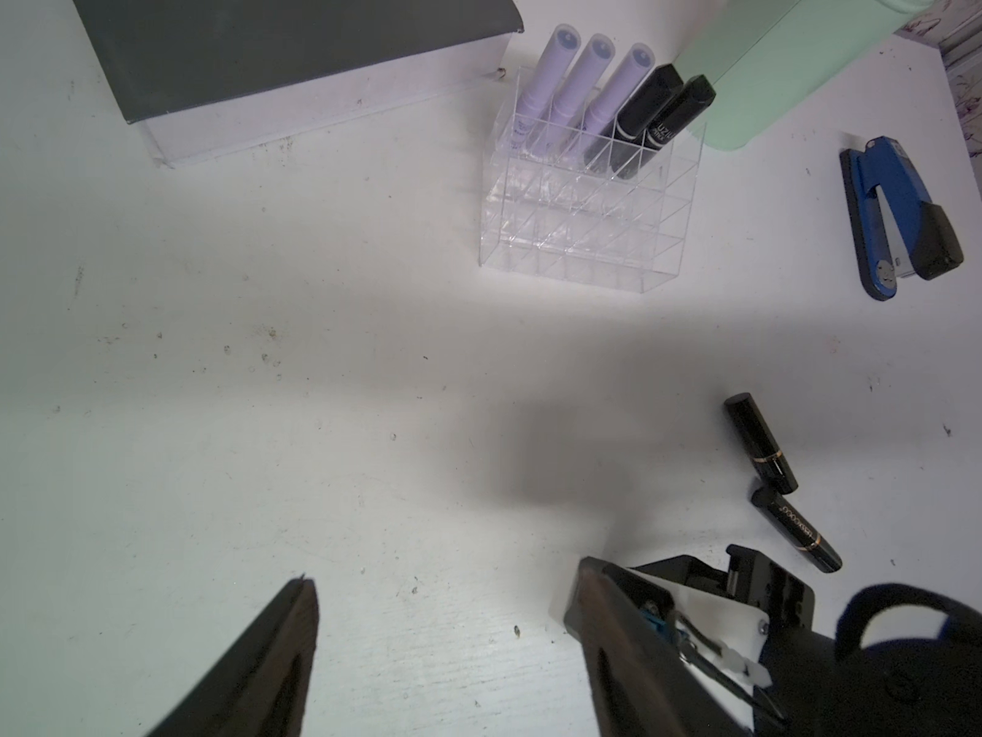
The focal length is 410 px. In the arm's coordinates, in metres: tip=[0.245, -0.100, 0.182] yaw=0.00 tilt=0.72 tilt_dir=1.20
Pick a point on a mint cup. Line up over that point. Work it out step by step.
Mint cup: at (774, 70)
Going straight down, the gripper lands at: (367, 503)
Gap right in the image ≈ 0.297 m
Gap up in the image ≈ 0.306 m
Image right, in the arm's axes = (cos(yaw), sin(yaw)) = (cos(0.00), sin(0.00)) = (1.000, 0.000)
Image up, in the arm's axes = (-sin(yaw), cos(yaw)) = (0.000, 1.000)
Move = gap right × image right + gap up × image up = 0.297 × (1.000, 0.000) + 0.306 × (0.000, 1.000) = (0.297, 0.306) m
Target = tip + move = (0.245, -0.100) + (0.297, 0.306) = (0.542, 0.206) m
Length of the move = √(0.297² + 0.306²) = 0.426 m
Lined up to begin with (within 0.02 m)? 0.426 ≥ 0.02, so no
